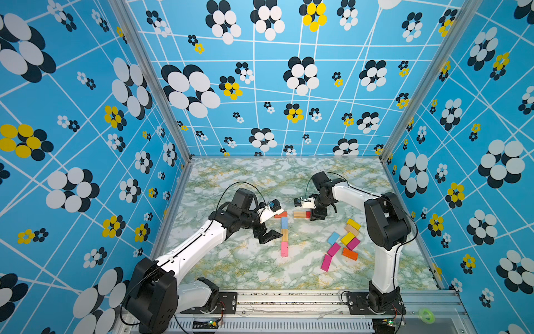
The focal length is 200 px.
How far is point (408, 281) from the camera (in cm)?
80.0
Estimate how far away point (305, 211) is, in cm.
98.9
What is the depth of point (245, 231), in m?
0.93
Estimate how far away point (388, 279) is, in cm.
61.1
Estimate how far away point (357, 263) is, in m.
0.84
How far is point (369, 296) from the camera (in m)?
0.68
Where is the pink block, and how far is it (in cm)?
(284, 245), 88.5 cm
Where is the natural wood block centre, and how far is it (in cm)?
(297, 214), 97.6 cm
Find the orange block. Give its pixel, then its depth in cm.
(345, 252), 87.9 cm
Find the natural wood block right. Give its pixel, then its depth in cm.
(348, 228), 93.3 cm
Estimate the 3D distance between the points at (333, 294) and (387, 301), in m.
0.20
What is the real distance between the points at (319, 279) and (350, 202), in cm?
36.1
